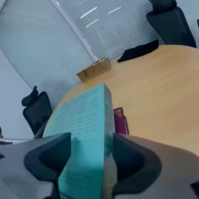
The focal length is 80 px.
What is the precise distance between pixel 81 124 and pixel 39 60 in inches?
42.27

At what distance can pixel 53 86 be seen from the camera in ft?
3.21

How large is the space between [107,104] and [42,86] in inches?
46.82

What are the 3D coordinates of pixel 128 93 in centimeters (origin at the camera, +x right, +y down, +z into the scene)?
(10.9, -2.3, 29.8)

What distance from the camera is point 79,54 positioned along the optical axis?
0.76 metres

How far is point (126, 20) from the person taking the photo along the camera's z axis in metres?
0.55

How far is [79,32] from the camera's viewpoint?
0.61 m

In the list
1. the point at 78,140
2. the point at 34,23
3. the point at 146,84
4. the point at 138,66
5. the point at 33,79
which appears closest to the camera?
the point at 78,140

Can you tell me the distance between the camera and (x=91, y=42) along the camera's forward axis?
0.69 meters

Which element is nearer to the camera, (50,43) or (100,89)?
(100,89)

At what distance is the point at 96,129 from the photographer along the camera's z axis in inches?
4.03

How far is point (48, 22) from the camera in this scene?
1.718 ft

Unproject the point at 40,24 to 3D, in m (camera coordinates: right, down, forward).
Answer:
(-0.609, -0.779, 0.519)

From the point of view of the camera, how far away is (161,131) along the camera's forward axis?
0.502ft

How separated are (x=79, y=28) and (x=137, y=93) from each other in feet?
2.62

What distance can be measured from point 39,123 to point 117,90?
100.9cm

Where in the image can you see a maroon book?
(120,119)

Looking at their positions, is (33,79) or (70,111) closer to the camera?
(70,111)
